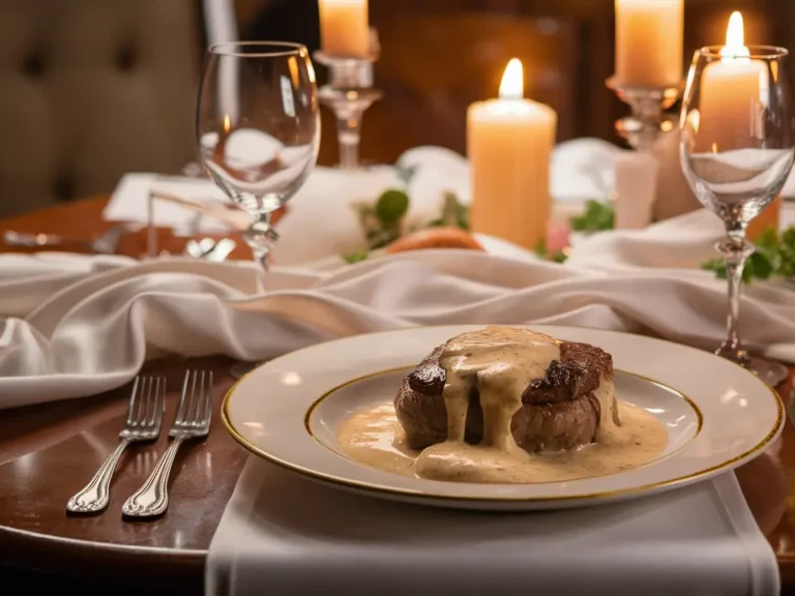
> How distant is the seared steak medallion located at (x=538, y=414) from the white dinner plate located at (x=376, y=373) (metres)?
0.155 metres
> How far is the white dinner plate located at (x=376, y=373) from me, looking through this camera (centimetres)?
100.0 centimetres
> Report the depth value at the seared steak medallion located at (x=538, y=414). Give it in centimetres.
87.5 centimetres
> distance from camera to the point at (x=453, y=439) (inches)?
34.6 inches
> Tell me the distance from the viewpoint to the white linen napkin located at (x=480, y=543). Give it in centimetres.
80.8 centimetres
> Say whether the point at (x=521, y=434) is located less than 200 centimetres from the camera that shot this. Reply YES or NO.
YES
